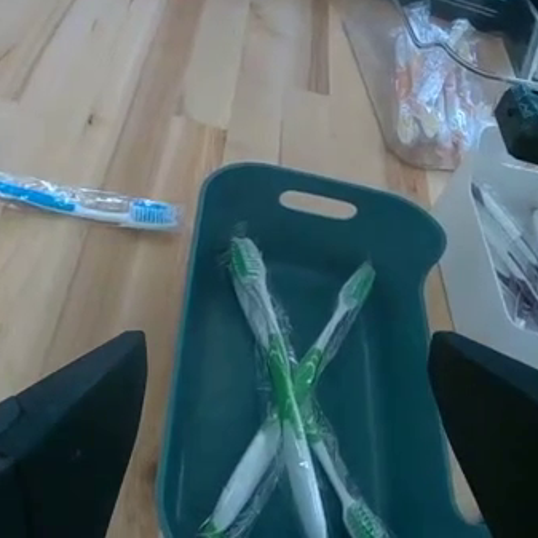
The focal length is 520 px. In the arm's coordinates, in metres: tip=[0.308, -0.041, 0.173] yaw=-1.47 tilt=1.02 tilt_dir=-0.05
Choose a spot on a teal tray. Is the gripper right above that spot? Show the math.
Teal tray: at (377, 401)
Where the gripper would land: (185, 516)
Offset right in the picture ≈ 0.109 m
Offset up in the picture ≈ 0.067 m
Picture right, in the arm's axes = (cos(yaw), sin(yaw)) = (cos(-1.47), sin(-1.47)) = (0.101, -0.995)
Picture up, in the arm's axes = (-sin(yaw), cos(yaw)) = (0.995, 0.101)
Move = offset right * picture right + offset up * picture up = 0.109 * (0.101, -0.995) + 0.067 * (0.995, 0.101) = (0.078, -0.102) m
New position = tip + move = (0.308, -0.041) + (0.078, -0.102) = (0.386, -0.143) m
Distance to move = sqrt(0.078^2 + (-0.102)^2) = 0.128 m
Lined up (within 0.02 m)? 0.128 >= 0.02, so no
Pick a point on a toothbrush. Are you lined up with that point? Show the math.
Toothbrush: at (139, 213)
Where the gripper would land: (185, 516)
Offset right in the picture ≈ -0.046 m
Offset up in the picture ≈ 0.172 m
Picture right, in the arm's axes = (cos(yaw), sin(yaw)) = (cos(-1.47), sin(-1.47)) = (0.101, -0.995)
Picture up, in the arm's axes = (-sin(yaw), cos(yaw)) = (0.995, 0.101)
Move = offset right * picture right + offset up * picture up = -0.046 * (0.101, -0.995) + 0.172 * (0.995, 0.101) = (0.166, 0.063) m
New position = tip + move = (0.308, -0.041) + (0.166, 0.063) = (0.474, 0.022) m
Distance to move = sqrt(0.166^2 + 0.063^2) = 0.178 m
Lined up (within 0.02 m)? 0.178 >= 0.02, so no
